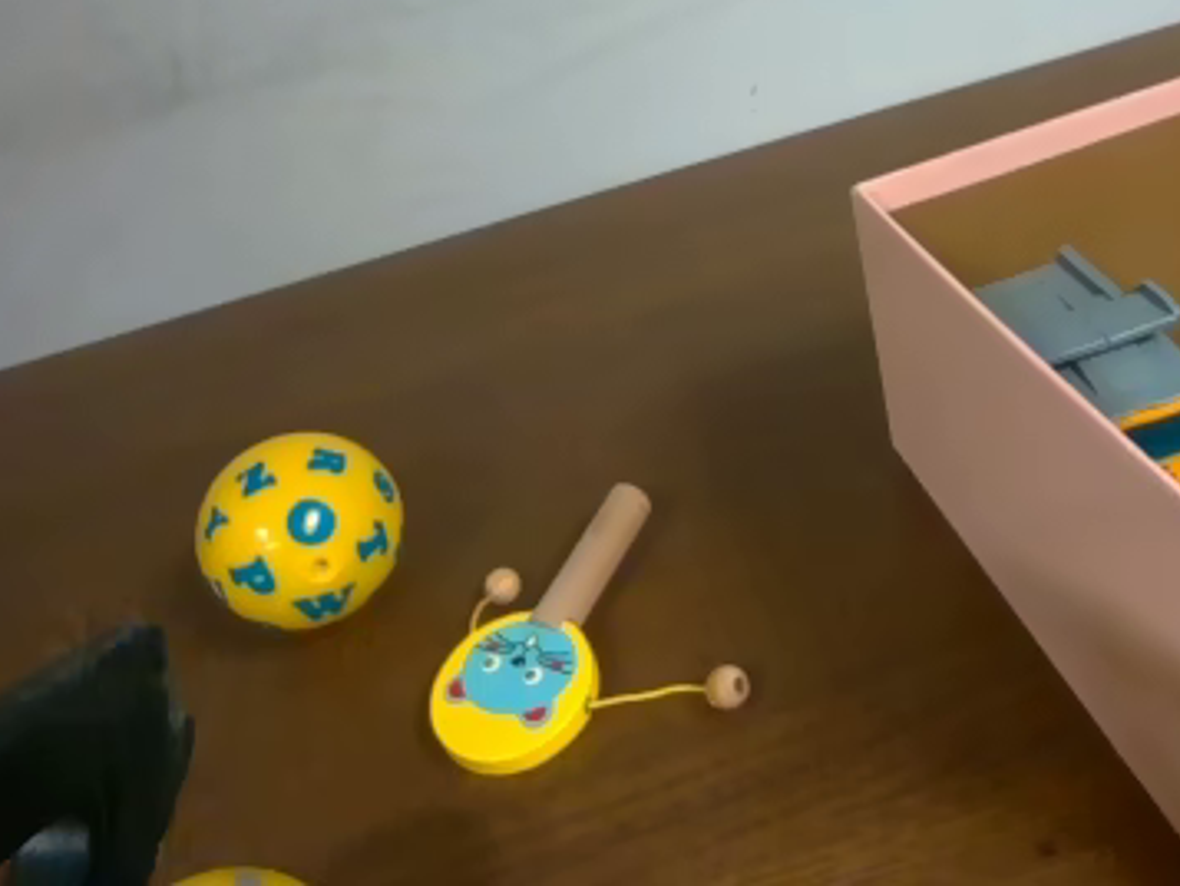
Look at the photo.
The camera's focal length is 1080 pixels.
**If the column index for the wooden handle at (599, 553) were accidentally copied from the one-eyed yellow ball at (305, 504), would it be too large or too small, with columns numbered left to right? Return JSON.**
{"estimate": "too small"}

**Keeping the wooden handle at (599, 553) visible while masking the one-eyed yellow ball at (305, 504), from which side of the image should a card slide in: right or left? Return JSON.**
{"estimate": "left"}

